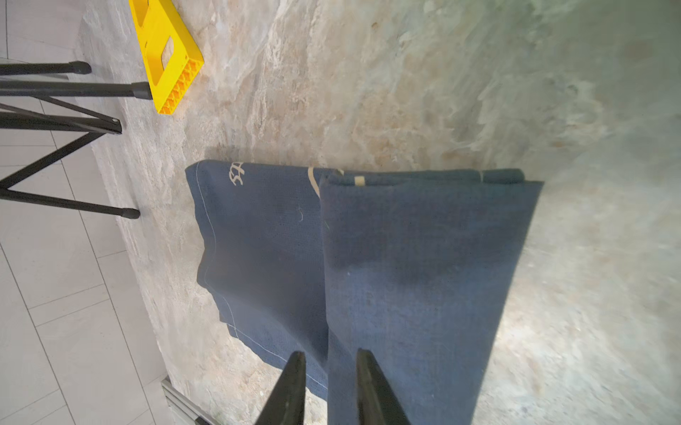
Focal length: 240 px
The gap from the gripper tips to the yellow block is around 345 millimeters.
